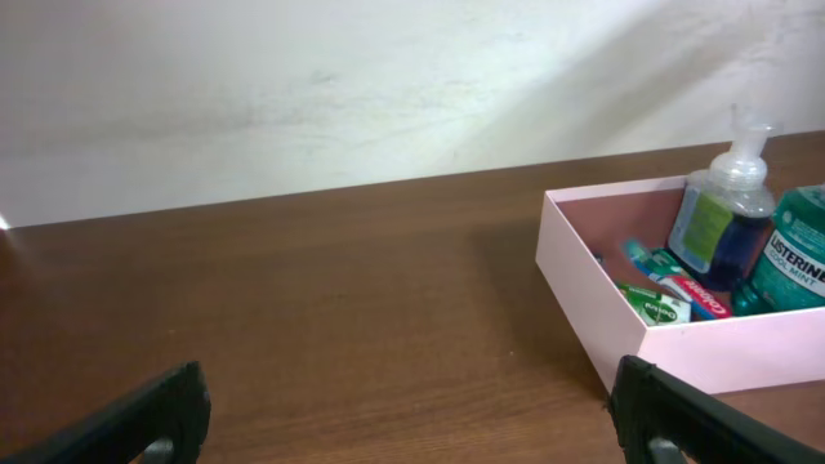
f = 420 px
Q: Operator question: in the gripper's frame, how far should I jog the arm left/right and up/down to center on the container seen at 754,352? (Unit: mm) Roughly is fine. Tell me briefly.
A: Go 249 millimetres to the right and 139 millimetres down.
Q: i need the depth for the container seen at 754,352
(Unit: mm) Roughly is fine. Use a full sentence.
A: In this image, the depth of the container seen at 754,352 is roughly 302 millimetres.
